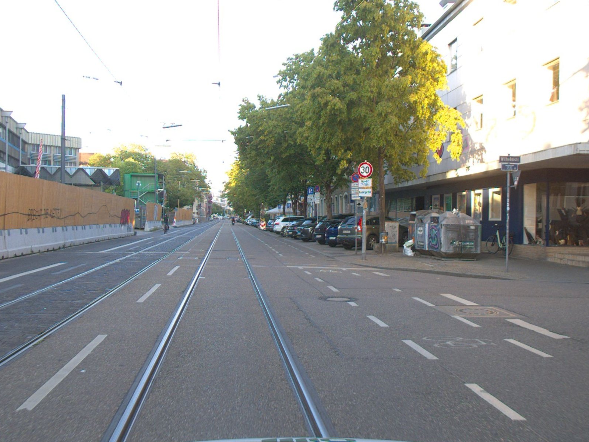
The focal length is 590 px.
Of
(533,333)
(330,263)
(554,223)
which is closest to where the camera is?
(533,333)

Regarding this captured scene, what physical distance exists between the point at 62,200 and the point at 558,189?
22.9 meters

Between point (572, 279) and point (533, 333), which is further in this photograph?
point (572, 279)

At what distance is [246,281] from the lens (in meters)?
14.3

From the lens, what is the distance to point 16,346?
6.91 meters

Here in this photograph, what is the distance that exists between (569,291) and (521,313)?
3.65 meters

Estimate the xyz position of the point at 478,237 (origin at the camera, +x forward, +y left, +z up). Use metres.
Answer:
(21.36, -6.53, -0.55)

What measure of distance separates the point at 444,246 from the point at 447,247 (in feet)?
0.37

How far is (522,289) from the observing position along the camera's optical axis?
1316cm

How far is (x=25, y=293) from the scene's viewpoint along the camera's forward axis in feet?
37.9

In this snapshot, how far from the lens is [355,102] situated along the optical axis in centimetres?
2401

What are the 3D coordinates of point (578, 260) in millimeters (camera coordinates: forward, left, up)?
(19361, -9113, -1220)

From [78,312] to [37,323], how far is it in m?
1.21

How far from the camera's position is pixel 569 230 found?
22149 mm

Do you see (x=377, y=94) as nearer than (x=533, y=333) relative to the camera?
No

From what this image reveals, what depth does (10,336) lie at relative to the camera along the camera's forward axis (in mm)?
7429

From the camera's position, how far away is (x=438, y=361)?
657 cm

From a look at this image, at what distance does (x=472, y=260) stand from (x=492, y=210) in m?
5.76

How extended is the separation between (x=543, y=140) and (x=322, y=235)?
1605 centimetres

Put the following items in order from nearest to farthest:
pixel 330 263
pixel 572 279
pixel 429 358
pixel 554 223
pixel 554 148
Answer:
pixel 429 358 < pixel 572 279 < pixel 554 148 < pixel 330 263 < pixel 554 223

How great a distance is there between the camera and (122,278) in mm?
14719

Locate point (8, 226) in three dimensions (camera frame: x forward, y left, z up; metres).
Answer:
(21.79, 10.61, -0.19)

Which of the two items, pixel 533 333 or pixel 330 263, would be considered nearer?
pixel 533 333
